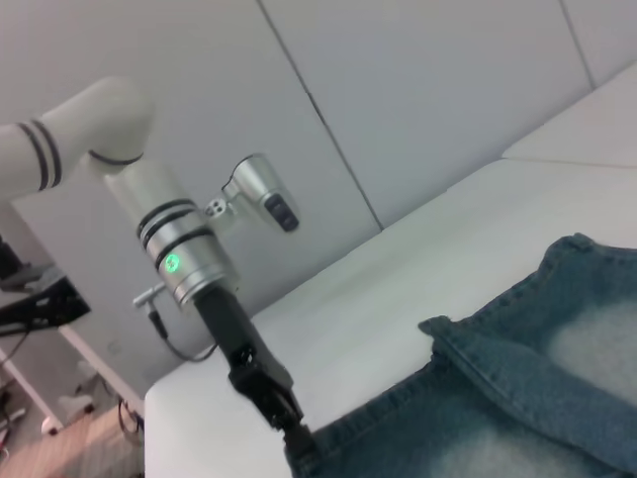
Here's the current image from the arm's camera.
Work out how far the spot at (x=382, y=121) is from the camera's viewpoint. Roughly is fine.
34 in
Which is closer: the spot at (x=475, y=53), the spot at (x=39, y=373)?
The spot at (x=475, y=53)
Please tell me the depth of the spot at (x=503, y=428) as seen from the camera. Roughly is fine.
16 in
